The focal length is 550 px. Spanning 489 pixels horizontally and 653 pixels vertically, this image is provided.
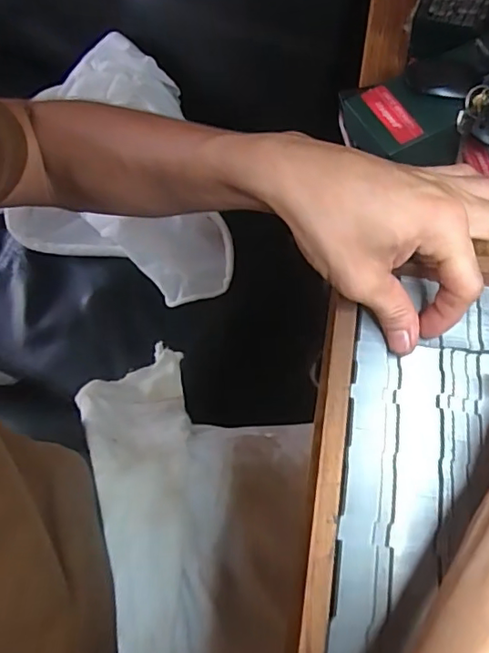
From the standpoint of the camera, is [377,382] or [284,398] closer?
[377,382]

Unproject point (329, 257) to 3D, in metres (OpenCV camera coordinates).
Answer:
(0.045, -0.037, 0.281)

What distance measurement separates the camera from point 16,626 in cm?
37.7

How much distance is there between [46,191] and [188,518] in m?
0.318

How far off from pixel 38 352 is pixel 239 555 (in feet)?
1.421

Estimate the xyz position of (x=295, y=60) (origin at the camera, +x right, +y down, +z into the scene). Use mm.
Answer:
(78, -409, 789)

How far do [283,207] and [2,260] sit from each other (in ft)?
2.316

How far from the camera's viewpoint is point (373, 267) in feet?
0.936

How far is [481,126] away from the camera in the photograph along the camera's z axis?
0.352 meters

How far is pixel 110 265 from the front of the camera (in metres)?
0.826

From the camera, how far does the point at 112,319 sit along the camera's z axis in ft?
2.650

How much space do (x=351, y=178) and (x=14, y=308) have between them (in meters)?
0.703

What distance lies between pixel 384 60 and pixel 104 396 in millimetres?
481

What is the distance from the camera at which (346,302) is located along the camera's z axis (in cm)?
32.0

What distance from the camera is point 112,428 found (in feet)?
1.941

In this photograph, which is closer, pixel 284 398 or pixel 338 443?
pixel 338 443

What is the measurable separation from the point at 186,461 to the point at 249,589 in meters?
0.128

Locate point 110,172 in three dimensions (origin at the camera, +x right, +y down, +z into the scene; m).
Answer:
(-0.087, -0.103, 0.360)

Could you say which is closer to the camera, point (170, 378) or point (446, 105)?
point (446, 105)

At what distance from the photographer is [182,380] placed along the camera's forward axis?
770 millimetres

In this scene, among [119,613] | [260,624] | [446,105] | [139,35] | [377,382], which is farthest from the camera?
[139,35]

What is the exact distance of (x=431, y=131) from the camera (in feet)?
1.206

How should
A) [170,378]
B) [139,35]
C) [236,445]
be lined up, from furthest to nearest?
[139,35]
[170,378]
[236,445]
